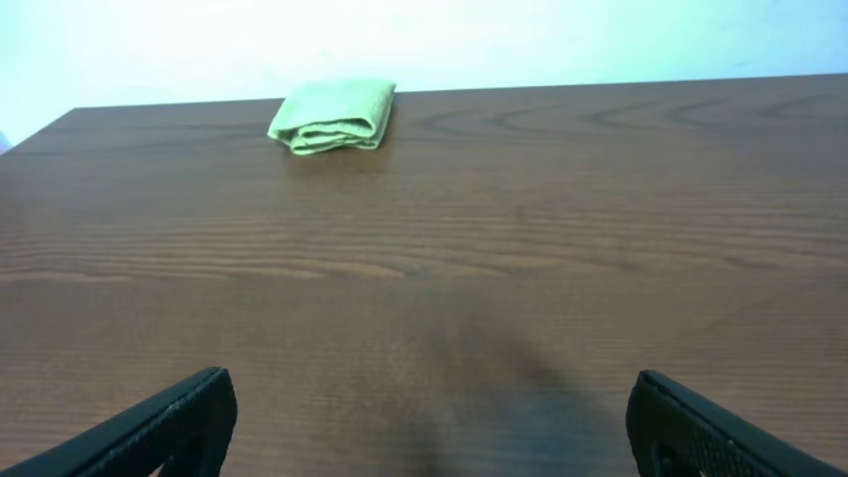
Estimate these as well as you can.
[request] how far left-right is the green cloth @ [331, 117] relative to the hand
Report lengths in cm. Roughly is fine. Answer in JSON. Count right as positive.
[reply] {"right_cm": -10}
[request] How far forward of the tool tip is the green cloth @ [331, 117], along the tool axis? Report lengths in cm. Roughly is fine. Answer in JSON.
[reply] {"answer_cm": 39}
